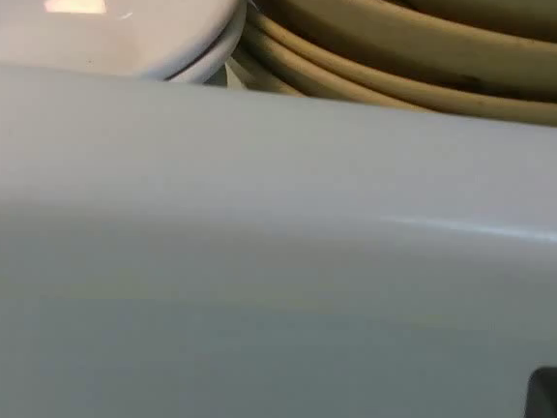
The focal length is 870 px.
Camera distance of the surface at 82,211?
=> 133 mm
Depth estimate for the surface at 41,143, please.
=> 138 mm
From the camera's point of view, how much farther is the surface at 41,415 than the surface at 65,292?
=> 35 mm
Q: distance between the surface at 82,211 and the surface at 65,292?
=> 24 mm
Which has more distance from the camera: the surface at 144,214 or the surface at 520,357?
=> The surface at 520,357
